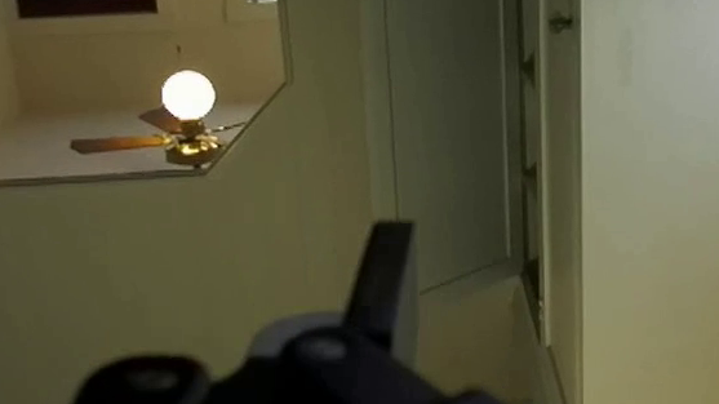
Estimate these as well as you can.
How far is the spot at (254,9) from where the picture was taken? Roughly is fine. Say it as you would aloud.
sixteen feet
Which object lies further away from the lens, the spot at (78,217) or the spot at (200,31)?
the spot at (200,31)
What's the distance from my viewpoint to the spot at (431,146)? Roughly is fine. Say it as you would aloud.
seven feet
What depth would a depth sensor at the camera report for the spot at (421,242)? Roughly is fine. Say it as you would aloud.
seven feet
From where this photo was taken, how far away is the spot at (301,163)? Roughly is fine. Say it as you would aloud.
seven feet
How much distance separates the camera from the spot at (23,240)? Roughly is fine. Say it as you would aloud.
eight feet
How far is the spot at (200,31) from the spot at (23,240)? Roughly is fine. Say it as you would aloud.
nine feet
